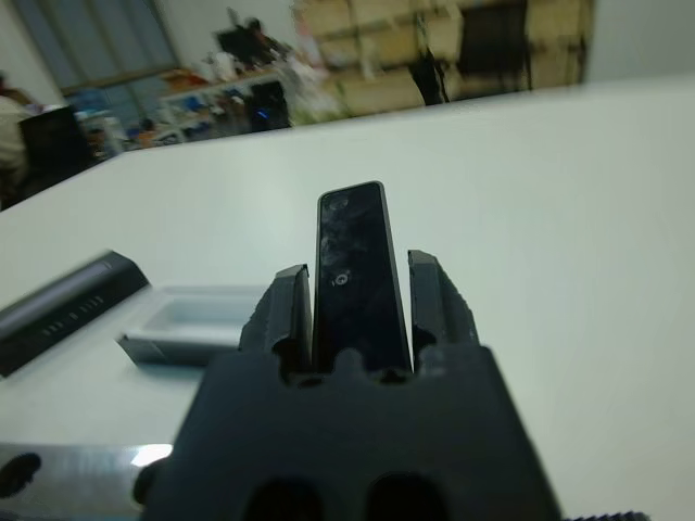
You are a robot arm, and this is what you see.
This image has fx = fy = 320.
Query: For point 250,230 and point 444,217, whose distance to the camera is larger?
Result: point 250,230
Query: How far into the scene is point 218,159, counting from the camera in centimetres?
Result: 59.1
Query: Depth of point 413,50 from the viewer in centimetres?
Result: 223.1
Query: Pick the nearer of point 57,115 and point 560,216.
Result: point 560,216
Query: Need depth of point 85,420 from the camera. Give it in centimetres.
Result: 16.8
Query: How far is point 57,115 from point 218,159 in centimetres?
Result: 171.1
